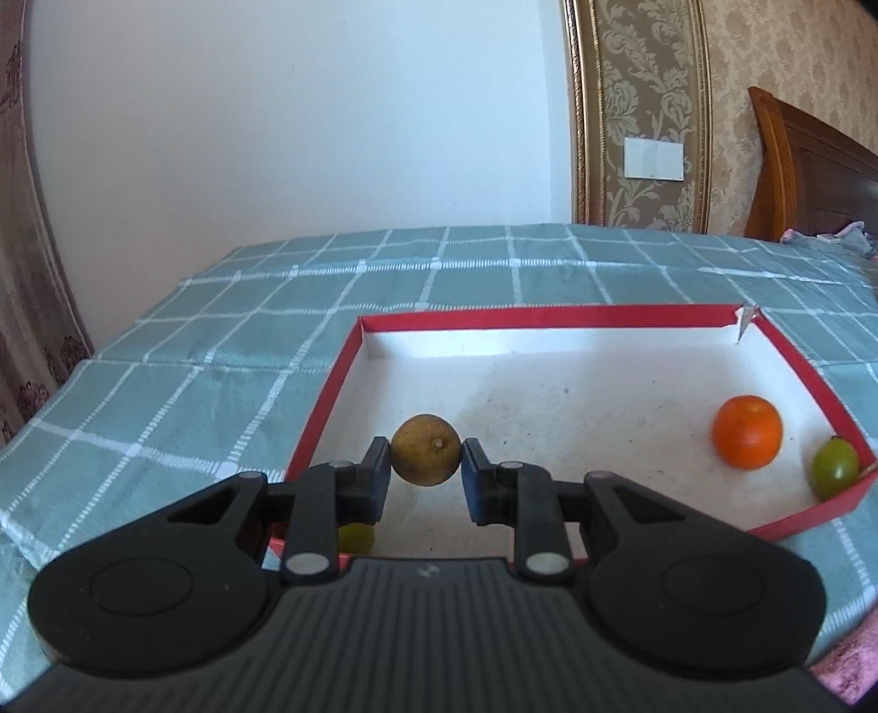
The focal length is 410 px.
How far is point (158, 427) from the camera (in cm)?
24.6
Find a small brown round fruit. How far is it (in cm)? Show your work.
Pixel: (426, 451)
Endpoints: (426, 414), (426, 486)
Size in the image = 486 - 414 = 72 px
Actual size ≈ 2.5 cm
Distance from the camera = focal length × actual size / size in the image = 410 × 2.5 / 72 = 14.2 cm
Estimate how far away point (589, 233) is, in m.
0.53
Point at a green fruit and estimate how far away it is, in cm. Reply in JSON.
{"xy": [356, 538], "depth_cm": 14.8}
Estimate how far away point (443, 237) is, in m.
0.56
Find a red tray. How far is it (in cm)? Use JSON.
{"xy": [549, 317], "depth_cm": 27.6}
